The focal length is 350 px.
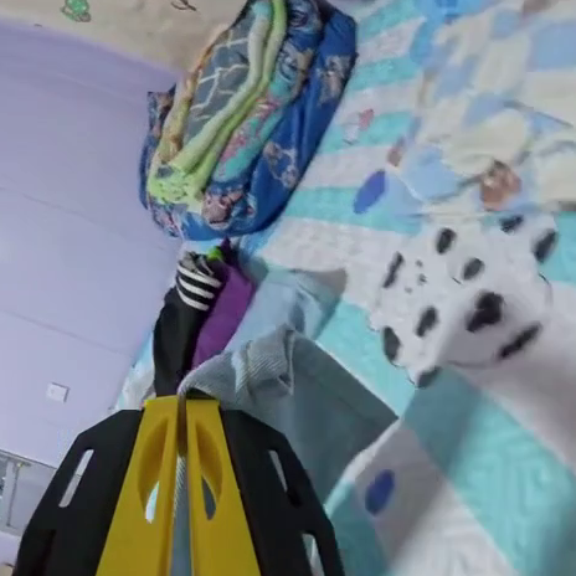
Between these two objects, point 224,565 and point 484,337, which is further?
point 484,337

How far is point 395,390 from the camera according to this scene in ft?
0.96

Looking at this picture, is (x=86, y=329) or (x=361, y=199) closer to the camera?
(x=361, y=199)

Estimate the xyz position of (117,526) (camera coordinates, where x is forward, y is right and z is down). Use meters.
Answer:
(0.054, -0.034, 0.049)

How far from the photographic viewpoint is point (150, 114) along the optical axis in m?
1.26

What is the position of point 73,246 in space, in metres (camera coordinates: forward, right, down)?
(1.312, -0.871, -0.225)

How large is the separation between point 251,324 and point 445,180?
0.32 m

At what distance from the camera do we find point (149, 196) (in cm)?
125.3

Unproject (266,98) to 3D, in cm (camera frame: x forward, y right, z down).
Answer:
(62.5, -1.9, -34.9)

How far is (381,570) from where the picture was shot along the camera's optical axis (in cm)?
19.9

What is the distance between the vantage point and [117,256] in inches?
54.80

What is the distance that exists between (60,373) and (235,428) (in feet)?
5.54

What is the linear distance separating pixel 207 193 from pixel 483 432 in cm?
57.1

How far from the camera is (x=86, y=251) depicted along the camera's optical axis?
133.7 cm

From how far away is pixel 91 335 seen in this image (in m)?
1.41

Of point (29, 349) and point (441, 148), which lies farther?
point (29, 349)

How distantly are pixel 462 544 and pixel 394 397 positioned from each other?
0.13 m

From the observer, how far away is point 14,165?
1153mm

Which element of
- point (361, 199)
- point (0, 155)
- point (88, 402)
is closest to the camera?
point (361, 199)

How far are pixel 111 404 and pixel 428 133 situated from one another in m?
1.72

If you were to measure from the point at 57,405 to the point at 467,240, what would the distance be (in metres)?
1.80

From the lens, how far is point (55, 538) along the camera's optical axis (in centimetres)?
4.7

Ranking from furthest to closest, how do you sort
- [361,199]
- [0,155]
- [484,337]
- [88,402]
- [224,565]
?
[88,402]
[0,155]
[361,199]
[484,337]
[224,565]
